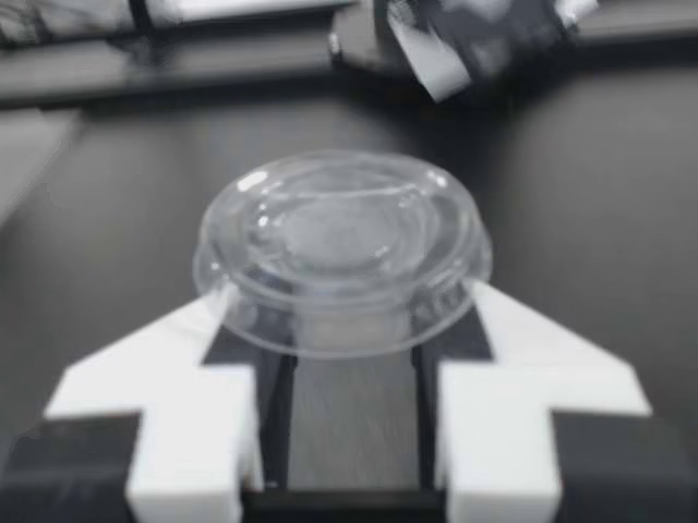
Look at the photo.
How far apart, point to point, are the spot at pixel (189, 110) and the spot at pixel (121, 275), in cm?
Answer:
24.6 cm
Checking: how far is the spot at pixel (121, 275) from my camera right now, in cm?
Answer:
40.7 cm
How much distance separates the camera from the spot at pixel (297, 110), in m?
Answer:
0.575 m
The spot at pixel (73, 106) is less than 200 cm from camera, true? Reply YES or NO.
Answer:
YES
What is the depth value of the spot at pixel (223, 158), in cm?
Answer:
51.8 cm
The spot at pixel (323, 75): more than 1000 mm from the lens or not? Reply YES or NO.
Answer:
NO
